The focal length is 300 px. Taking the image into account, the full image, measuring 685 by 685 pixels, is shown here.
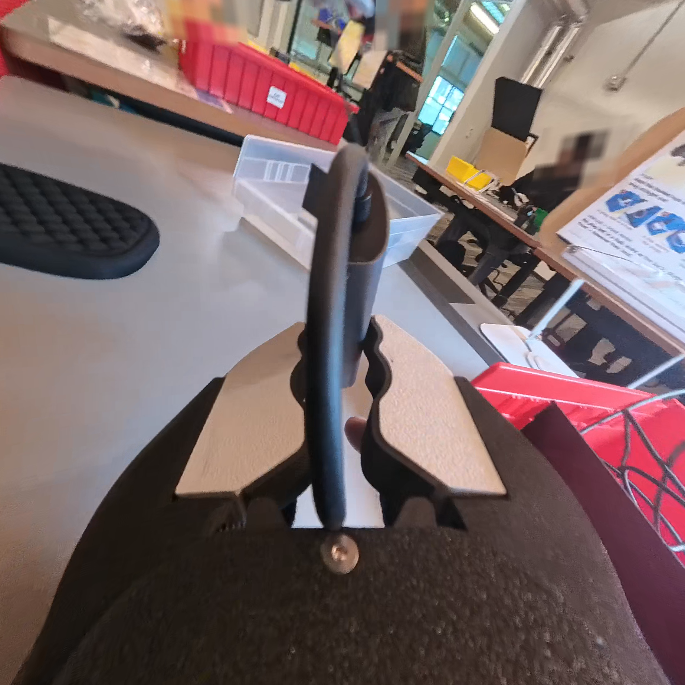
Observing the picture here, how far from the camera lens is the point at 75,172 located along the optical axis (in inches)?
13.97

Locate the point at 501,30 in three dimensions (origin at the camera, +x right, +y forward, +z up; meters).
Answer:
(2.048, 3.881, 4.011)

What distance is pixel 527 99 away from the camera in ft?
5.137

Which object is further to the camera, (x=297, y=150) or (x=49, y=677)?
(x=297, y=150)

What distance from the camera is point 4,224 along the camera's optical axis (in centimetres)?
23.3

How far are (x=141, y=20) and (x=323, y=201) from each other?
110.6 centimetres

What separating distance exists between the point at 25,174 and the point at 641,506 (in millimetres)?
728

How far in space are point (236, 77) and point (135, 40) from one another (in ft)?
1.160

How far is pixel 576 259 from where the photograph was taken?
0.403 m

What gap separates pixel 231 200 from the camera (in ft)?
1.544

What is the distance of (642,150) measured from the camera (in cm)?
39.8

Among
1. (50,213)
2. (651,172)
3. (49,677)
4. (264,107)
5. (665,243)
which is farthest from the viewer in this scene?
(264,107)

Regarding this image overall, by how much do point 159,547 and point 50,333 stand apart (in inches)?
9.30

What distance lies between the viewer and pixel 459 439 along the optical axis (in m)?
0.074

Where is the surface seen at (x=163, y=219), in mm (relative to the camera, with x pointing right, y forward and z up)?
(-217, 360, 148)

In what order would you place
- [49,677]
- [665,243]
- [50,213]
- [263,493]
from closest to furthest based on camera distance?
1. [49,677]
2. [263,493]
3. [50,213]
4. [665,243]

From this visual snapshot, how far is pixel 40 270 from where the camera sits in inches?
9.40

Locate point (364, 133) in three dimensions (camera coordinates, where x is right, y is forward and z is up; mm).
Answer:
(241, 3320, 2319)

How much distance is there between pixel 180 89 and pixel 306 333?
2.617ft

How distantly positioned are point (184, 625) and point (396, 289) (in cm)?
47.3

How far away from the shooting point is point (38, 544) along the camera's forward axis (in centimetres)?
13.7

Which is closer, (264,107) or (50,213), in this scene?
(50,213)

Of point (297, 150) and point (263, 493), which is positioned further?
point (297, 150)
